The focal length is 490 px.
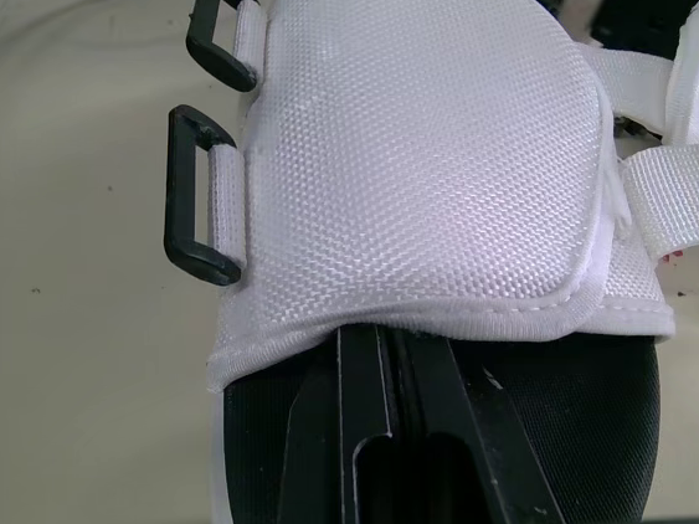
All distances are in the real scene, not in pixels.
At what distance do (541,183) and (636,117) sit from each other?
7.9 cm

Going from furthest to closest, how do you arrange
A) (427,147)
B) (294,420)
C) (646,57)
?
(646,57), (427,147), (294,420)

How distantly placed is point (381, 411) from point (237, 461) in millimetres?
42

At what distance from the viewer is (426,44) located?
0.108 m

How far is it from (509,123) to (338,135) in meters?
0.036

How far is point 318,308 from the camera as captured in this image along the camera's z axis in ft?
0.262

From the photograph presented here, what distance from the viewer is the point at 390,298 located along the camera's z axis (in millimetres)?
77

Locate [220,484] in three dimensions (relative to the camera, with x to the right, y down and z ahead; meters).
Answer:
(-0.025, 0.044, 0.094)

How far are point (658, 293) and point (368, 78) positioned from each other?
7.9cm

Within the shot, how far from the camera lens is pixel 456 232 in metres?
0.084

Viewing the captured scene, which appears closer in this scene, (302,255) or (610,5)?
(302,255)

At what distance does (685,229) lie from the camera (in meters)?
0.122

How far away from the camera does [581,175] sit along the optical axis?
10.1 cm

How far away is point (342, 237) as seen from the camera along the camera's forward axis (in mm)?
84

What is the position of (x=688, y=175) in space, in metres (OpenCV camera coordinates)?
(0.090, -0.023, 0.129)

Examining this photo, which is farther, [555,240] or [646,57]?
[646,57]

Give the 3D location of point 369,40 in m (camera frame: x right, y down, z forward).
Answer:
(0.004, -0.048, 0.106)

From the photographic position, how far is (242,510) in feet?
0.289

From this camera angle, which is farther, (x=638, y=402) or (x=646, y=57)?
(x=646, y=57)

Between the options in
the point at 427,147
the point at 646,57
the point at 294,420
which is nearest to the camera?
the point at 294,420

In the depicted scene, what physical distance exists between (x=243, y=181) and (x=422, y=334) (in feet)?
0.162

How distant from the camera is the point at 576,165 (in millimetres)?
102
